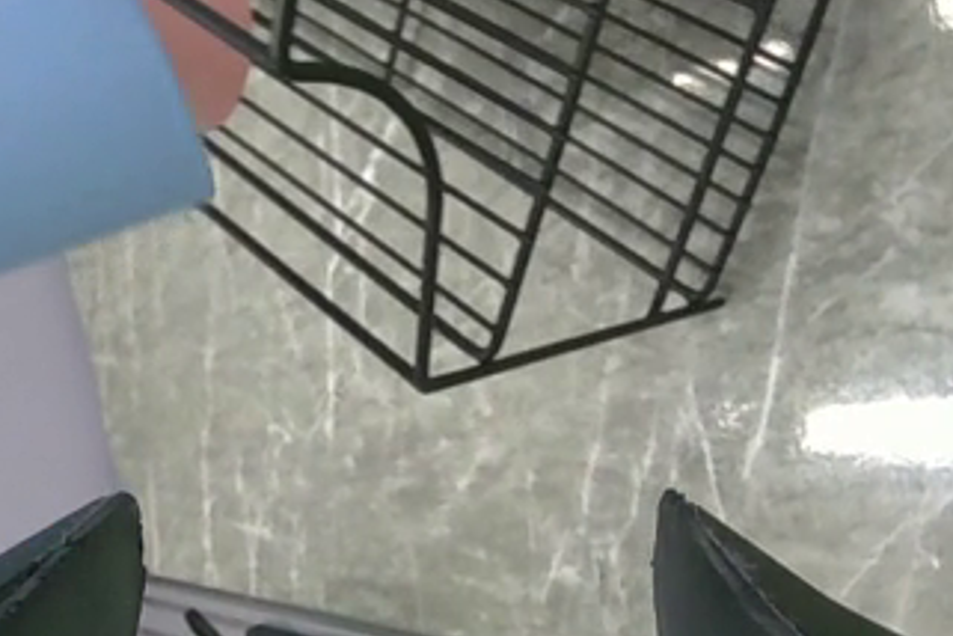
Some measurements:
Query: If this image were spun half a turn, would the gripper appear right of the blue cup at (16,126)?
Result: no
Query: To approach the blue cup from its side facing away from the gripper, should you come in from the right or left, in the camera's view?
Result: left
